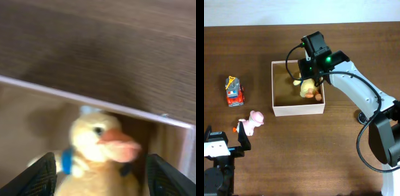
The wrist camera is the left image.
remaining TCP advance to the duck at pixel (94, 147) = 5 centimeters.
